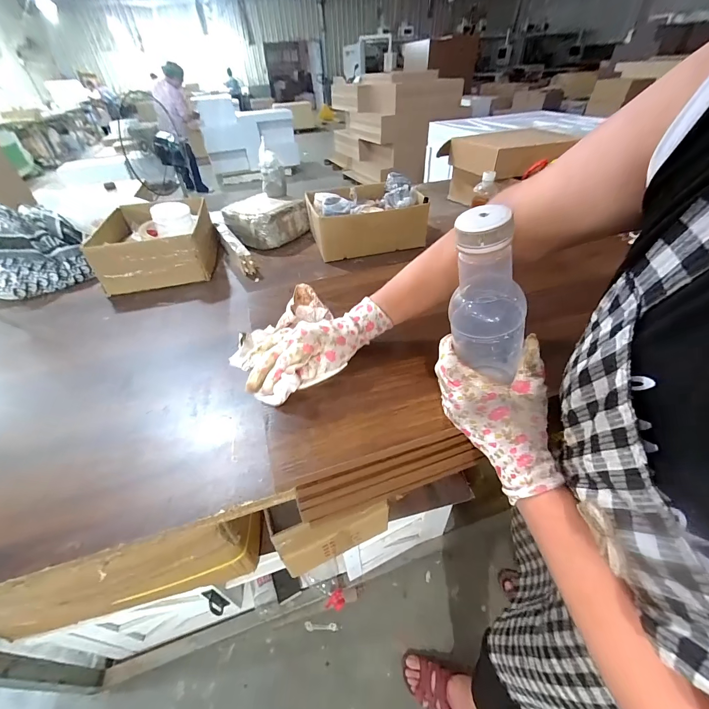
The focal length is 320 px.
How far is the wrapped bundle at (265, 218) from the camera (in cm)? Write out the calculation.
Edges: (224, 221), (309, 221)
True size ≈ 27.0 cm
Size in pixels = 309 − 224 = 85 px
Depth = focal length × true size ÷ size in pixels = 320 × 27.0 ÷ 85 = 101.6 cm
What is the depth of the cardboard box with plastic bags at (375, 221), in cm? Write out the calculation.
Edges: (310, 229), (429, 210)
True size ≈ 35.3 cm
Size in pixels = √((429 − 310)² + (229 − 210)²) = 121 px
Depth = focal length × true size ÷ size in pixels = 320 × 35.3 ÷ 121 = 93.4 cm
